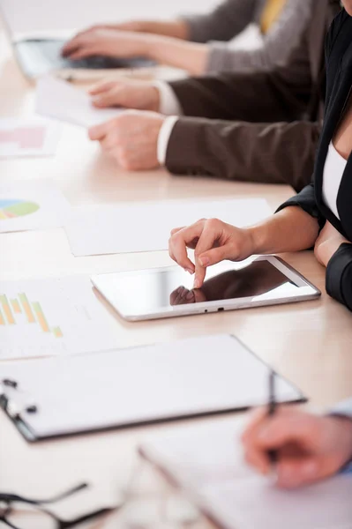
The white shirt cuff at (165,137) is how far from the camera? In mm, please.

approximately 1914 millimetres

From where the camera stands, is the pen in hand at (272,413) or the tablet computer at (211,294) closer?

the pen in hand

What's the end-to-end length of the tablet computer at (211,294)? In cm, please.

approximately 24.5 centimetres

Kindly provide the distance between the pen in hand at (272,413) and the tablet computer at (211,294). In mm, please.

approximately 366 millimetres

